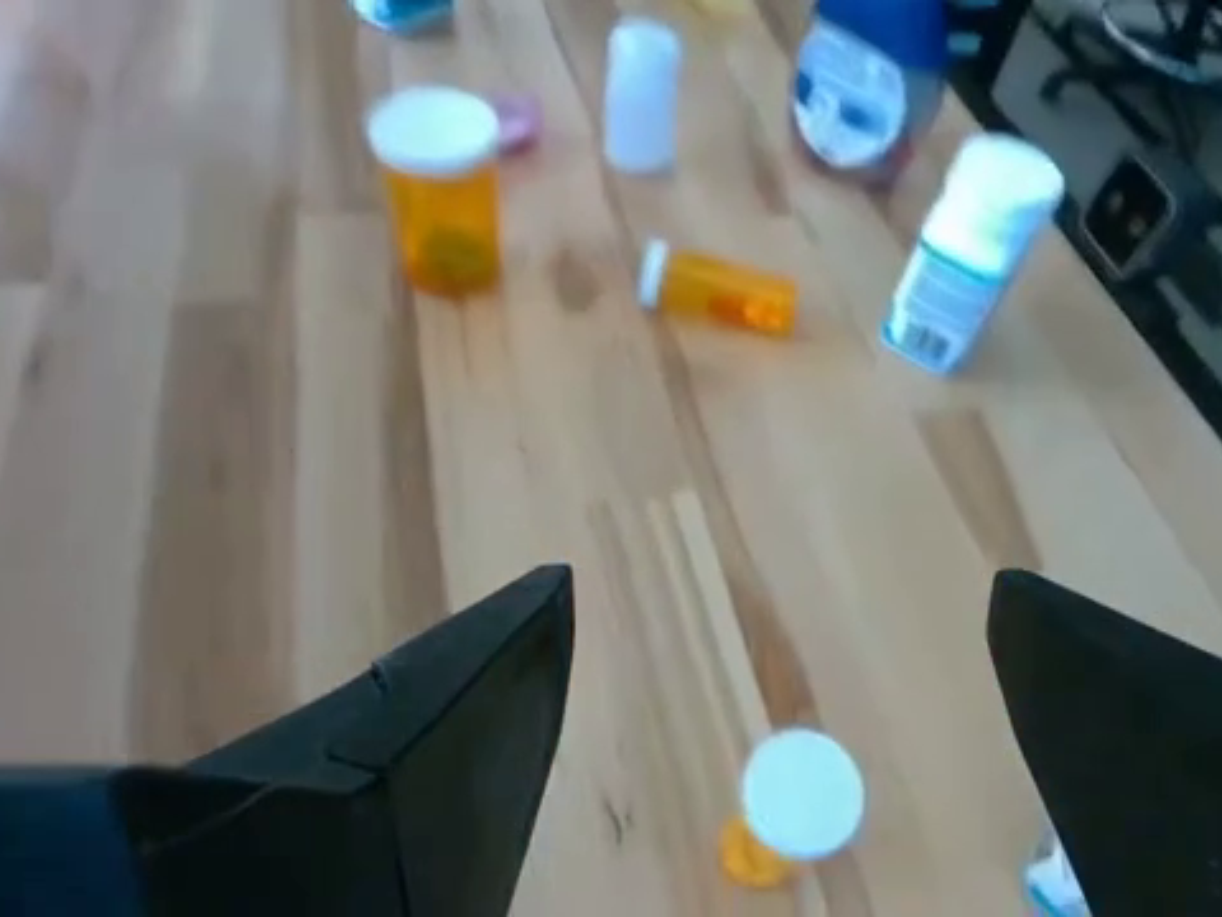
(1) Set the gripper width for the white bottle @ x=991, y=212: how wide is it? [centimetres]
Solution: 4
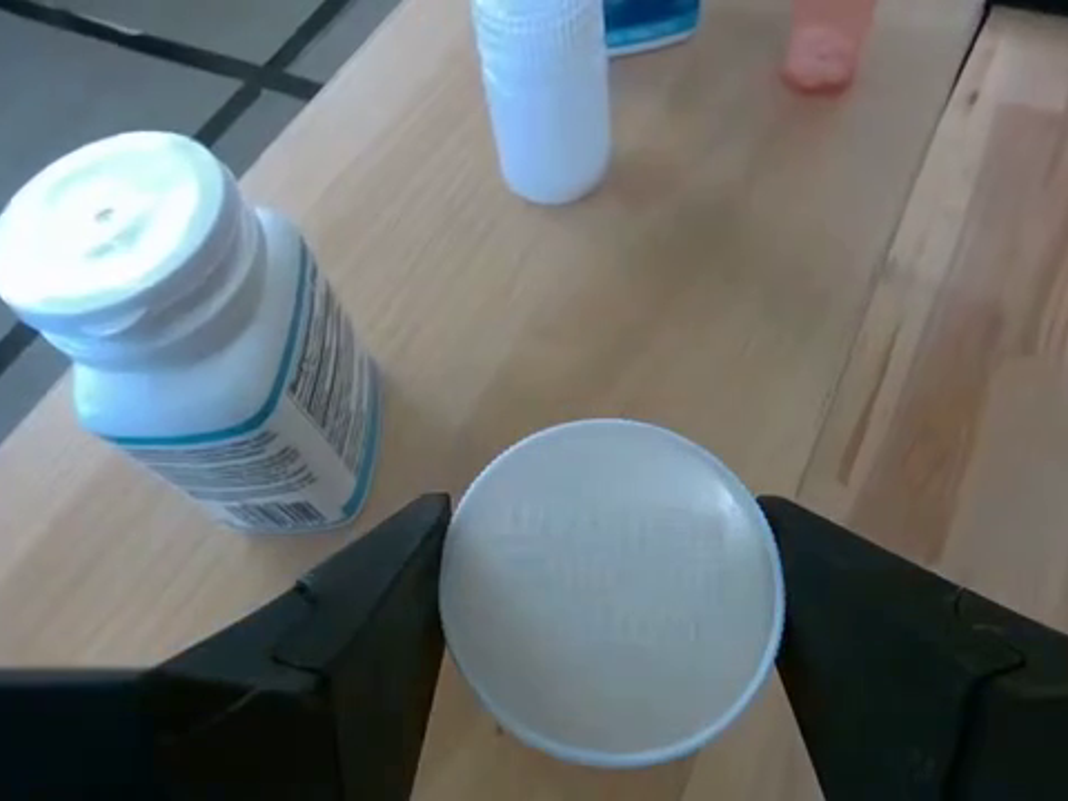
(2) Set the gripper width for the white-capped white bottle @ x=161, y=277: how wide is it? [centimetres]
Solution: 5
